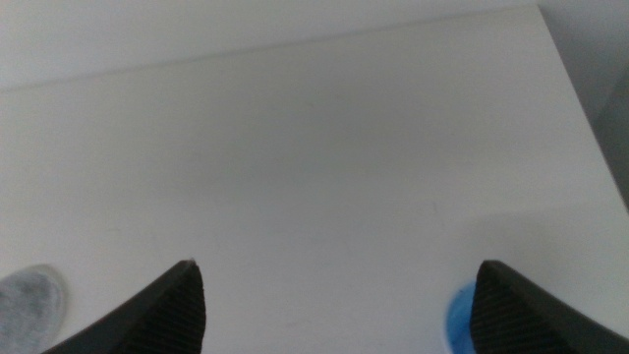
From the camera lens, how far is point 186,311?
0.342 ft

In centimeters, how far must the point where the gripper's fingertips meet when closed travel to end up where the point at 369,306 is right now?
25.8

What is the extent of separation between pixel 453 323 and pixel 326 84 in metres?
0.283

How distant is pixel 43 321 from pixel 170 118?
0.244 meters

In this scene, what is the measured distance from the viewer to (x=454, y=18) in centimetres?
51.3

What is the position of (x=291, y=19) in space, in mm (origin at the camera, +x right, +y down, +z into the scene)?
(-19, -182, 506)

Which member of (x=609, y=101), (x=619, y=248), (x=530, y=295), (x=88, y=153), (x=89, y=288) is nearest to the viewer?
(x=530, y=295)

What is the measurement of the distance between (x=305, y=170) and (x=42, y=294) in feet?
0.906

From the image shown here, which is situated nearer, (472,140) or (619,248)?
(619,248)

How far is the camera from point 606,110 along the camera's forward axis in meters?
0.652

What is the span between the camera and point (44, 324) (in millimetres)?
406

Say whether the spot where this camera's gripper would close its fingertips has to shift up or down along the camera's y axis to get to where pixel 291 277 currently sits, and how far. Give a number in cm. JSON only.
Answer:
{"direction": "down", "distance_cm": 5.4}

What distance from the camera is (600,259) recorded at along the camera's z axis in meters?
0.346

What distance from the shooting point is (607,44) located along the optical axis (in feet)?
1.818

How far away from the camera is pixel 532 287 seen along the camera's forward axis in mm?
99

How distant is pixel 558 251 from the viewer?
0.355 m

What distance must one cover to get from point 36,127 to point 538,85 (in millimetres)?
578

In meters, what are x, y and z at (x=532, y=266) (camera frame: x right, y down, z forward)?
(0.177, 0.069, 0.353)

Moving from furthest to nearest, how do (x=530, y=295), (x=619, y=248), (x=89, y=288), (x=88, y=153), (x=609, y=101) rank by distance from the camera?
(x=609, y=101), (x=88, y=153), (x=89, y=288), (x=619, y=248), (x=530, y=295)

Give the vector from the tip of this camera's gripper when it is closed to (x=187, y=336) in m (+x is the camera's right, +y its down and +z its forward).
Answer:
(-0.036, 0.005, -0.013)

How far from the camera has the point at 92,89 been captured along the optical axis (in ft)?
1.874

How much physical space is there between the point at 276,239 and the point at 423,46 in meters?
0.273

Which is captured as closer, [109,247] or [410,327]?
[410,327]

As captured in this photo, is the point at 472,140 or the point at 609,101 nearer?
the point at 472,140

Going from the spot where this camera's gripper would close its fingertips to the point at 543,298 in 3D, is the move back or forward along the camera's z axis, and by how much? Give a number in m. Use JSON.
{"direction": "back", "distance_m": 0.025}

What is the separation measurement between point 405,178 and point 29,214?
40.0 centimetres

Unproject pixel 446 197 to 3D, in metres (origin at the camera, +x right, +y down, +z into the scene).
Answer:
(0.125, 0.016, 0.399)
